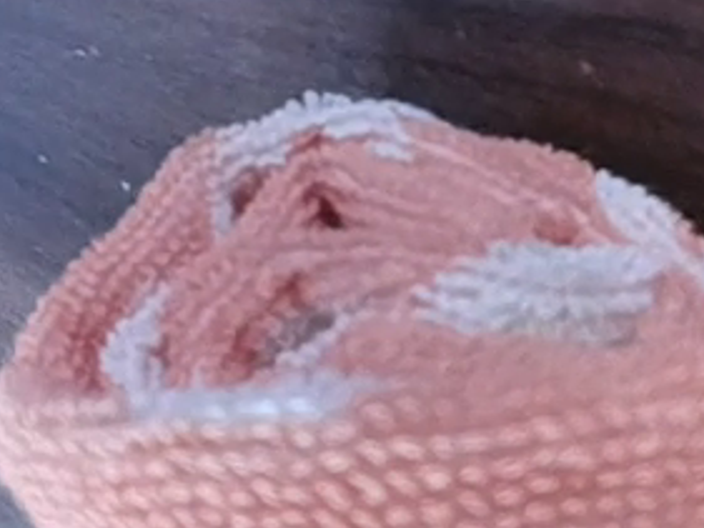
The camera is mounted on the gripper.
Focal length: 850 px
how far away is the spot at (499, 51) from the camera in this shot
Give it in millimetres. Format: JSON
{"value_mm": 87}

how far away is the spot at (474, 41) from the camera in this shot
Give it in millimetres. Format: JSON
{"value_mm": 89}

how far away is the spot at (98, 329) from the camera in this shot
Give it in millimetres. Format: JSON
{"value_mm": 67}

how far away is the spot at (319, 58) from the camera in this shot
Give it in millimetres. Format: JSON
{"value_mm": 101}

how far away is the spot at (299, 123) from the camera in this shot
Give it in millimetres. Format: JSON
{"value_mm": 80}

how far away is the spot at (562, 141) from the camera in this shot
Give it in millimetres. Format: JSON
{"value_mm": 86}

